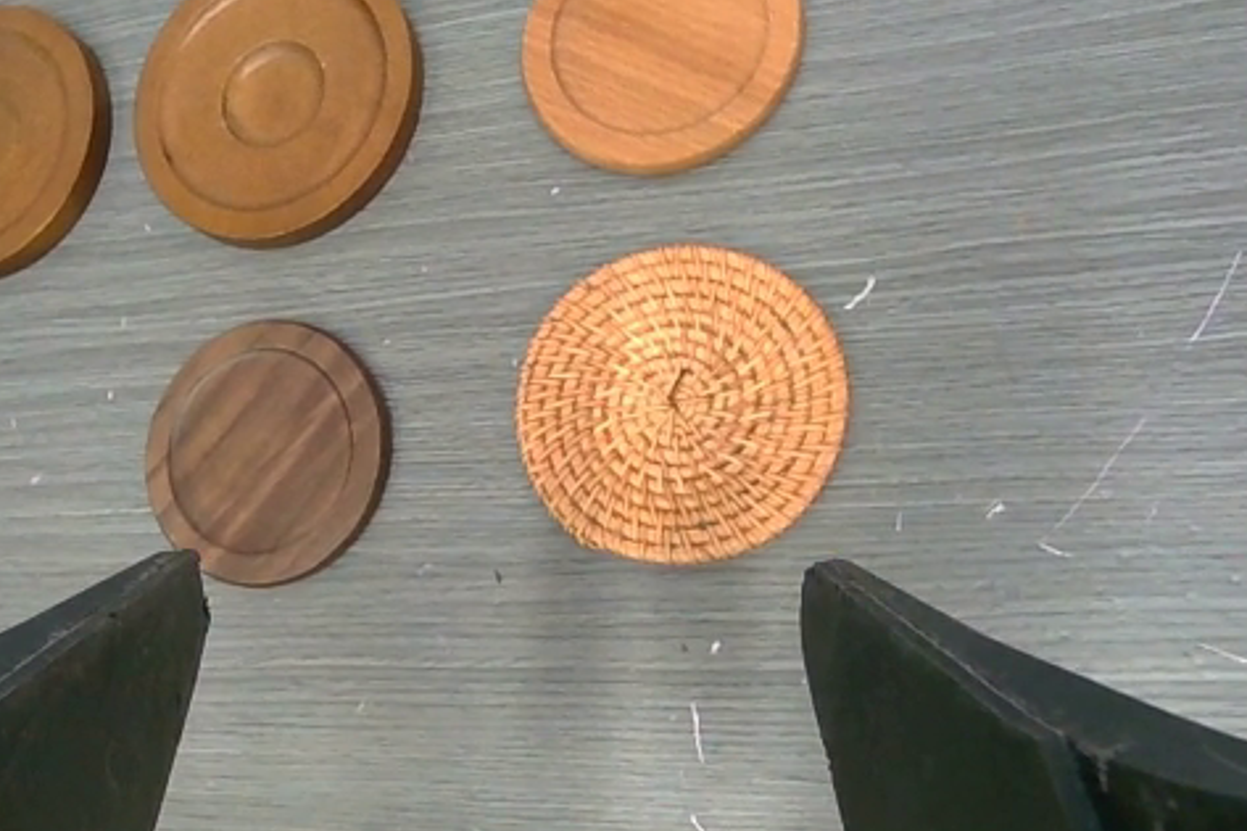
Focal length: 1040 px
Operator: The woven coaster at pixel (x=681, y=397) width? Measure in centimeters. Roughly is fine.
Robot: 10 centimetres.
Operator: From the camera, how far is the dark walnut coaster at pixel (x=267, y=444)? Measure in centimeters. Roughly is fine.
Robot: 35 centimetres.
